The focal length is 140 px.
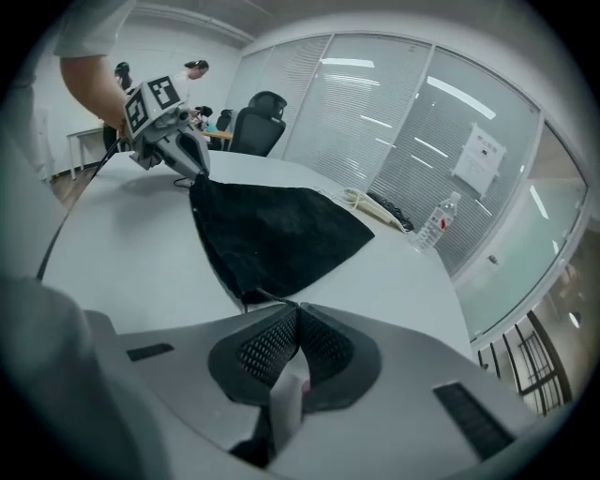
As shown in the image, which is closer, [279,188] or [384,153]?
[279,188]

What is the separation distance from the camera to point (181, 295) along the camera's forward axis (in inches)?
3.60

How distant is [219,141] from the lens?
137.4 centimetres

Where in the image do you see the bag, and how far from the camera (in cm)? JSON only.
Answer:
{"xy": [267, 230], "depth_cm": 19.8}

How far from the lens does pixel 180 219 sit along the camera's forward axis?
153 mm

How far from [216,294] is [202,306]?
1.5 centimetres

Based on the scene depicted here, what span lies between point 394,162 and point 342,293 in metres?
1.26

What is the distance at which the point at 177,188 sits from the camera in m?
0.20

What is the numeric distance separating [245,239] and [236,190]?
134 millimetres

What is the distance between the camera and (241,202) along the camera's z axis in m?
0.23

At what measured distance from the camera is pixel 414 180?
0.90m

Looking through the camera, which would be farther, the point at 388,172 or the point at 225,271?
the point at 388,172

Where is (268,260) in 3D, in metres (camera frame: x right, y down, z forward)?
(-0.036, 0.027, 0.157)

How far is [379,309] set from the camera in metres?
0.16

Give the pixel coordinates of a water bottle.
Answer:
(439, 223)

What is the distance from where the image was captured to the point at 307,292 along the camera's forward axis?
144 millimetres

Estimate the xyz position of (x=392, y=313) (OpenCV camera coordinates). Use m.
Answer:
(0.122, 0.103, 0.156)

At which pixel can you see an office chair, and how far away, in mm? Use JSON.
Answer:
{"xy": [258, 117], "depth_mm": 698}

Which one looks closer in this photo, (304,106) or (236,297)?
(236,297)

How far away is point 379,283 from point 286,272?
150mm
